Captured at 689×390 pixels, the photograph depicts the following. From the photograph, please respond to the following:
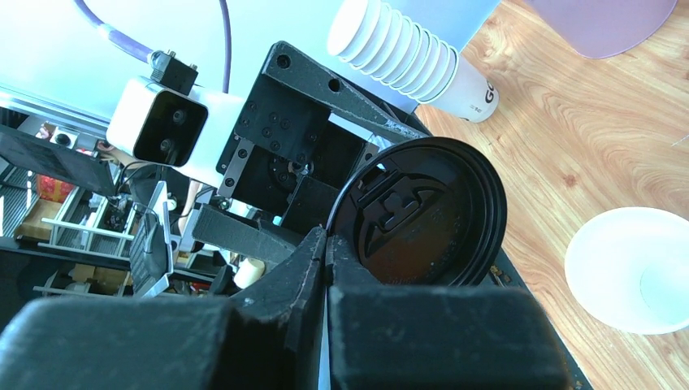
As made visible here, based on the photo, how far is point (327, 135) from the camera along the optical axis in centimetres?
23.4

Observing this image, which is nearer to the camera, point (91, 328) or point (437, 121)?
point (91, 328)

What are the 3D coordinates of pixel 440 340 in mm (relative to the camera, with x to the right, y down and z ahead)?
(9, 13, 31)

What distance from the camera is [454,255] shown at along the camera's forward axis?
0.178 m

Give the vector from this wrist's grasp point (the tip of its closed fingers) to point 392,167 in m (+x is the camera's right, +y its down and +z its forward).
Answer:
(0.028, -0.029, 0.000)

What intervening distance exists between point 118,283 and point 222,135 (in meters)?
4.239

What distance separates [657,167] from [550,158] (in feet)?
0.361

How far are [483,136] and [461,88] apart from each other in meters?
0.093

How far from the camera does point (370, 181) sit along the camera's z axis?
0.491 ft

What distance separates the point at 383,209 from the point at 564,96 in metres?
0.416

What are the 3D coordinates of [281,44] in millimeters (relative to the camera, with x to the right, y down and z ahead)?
(-33, -83, 194)

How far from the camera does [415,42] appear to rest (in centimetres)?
44.0

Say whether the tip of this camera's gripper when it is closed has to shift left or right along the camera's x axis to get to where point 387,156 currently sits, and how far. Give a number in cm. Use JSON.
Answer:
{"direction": "right", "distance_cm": 2.5}

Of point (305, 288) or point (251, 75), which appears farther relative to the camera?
point (251, 75)

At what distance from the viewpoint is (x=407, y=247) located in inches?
6.52

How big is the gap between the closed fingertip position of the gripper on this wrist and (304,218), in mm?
83

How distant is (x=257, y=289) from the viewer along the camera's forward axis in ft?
0.269

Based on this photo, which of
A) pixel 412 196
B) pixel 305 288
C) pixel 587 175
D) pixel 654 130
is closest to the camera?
pixel 305 288

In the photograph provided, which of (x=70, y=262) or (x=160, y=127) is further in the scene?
(x=70, y=262)

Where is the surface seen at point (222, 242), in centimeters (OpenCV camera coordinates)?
(-7.0, 2.9, 20.6)

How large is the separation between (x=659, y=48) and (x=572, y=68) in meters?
0.087

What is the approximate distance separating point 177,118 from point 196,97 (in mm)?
19

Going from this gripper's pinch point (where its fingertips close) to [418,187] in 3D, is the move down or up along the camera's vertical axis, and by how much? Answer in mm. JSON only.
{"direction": "up", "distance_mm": 21}

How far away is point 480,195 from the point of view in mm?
167

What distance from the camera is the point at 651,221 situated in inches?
9.93

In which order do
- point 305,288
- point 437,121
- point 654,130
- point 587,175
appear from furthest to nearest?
point 437,121 → point 587,175 → point 654,130 → point 305,288

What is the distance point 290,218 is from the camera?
228 mm
